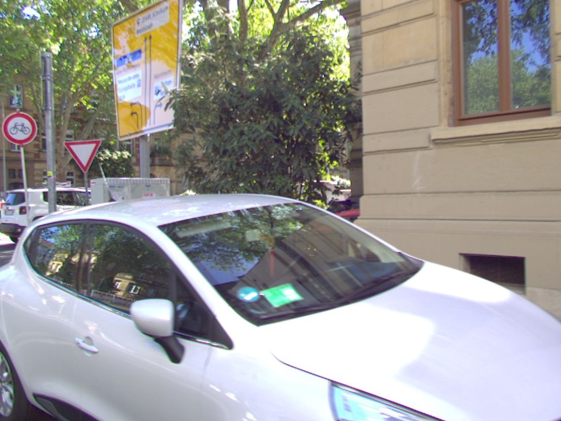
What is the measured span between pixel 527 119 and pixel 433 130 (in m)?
0.98

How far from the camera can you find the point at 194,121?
753 centimetres

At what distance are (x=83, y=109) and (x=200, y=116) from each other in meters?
47.3

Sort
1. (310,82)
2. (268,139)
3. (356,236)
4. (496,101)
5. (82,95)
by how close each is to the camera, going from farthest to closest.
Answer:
(82,95) → (310,82) → (268,139) → (496,101) → (356,236)

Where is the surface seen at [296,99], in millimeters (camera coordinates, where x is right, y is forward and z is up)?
(216, 6816, 1398)

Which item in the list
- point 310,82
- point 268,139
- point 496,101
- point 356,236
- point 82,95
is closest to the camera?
point 356,236

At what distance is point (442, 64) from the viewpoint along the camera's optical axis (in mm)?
5403

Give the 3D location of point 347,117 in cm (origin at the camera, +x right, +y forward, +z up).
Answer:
(94, 735, 126)

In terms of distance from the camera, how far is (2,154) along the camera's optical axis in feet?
129

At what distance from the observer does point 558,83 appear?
4.80 m

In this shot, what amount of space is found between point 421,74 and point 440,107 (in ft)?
1.38

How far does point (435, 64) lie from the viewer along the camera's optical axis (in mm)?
5422

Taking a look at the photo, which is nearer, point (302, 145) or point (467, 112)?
point (467, 112)

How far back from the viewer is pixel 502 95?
17.1 ft

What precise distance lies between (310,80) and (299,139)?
35.5 inches

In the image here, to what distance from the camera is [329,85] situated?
7562 millimetres

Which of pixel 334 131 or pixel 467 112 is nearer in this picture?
pixel 467 112

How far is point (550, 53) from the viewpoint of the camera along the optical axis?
16.4ft

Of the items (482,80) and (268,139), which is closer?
(482,80)

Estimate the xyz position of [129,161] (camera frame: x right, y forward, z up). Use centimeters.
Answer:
(-1475, 5220, 468)

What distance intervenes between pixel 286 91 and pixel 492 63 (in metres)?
2.69

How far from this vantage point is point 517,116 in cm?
512

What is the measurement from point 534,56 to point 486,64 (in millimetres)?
461
